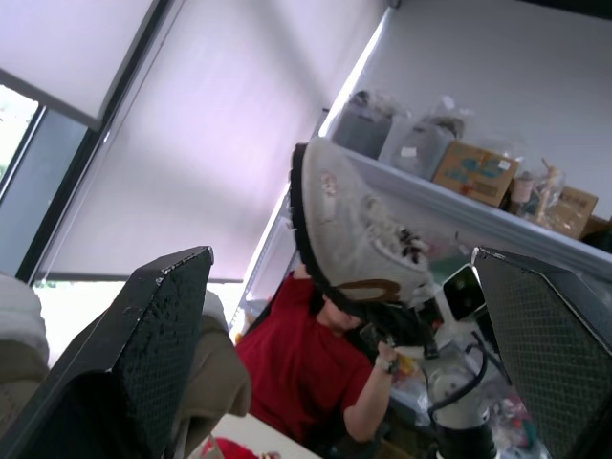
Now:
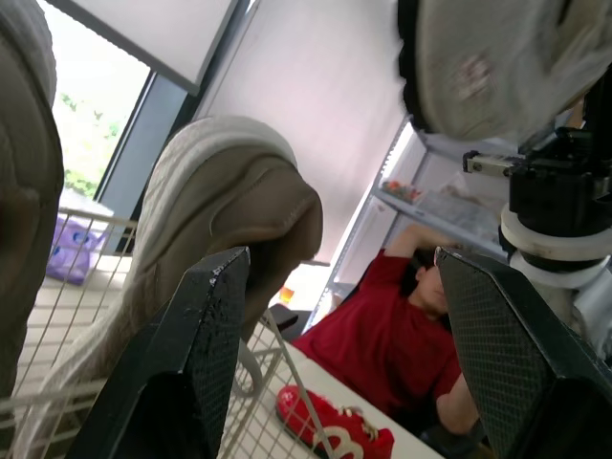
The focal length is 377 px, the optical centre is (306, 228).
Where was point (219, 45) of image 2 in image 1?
[122, 79]
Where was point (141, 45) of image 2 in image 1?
[32, 80]
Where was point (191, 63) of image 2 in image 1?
[92, 97]
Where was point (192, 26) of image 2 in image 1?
[92, 60]
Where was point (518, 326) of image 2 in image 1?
on the gripper
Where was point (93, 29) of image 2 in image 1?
out of view
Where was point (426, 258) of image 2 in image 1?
hidden
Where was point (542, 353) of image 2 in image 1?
on the gripper
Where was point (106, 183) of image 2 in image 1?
out of view
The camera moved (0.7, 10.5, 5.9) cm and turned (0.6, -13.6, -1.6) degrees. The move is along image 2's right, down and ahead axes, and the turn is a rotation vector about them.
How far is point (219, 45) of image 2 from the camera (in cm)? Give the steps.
Match in image 1: (122, 79)
Lens distortion: small
With the camera's turn undone = (122, 79) rotated by (-0.6, 13.6, 1.6) degrees = (227, 92)
Disparity in y = 92 − 45 = 47 px
Pixels from centre = 92 − 228 = -136 px
Depth = (focal length × move down − pixels from centre × move ahead) ÷ disparity = (377 × 10.5 − (-136) × 5.9) ÷ 47 = (3958.5 − (-802.4)) ÷ 47 = 4760.9 ÷ 47 = 101.3 cm
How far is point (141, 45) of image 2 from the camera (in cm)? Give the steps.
Match in image 1: (32, 80)
Lens distortion: small
With the camera's turn undone = (32, 80) rotated by (-0.6, 13.6, 1.6) degrees = (155, 97)
Disparity in y = 97 − 45 = 52 px
Pixels from centre = 97 − 228 = -131 px
Depth = (focal length × move down − pixels from centre × move ahead) ÷ disparity = (377 × 10.5 − (-131) × 5.9) ÷ 52 = (3958.5 − (-772.9)) ÷ 52 = 4731.4 ÷ 52 = 91.0 cm
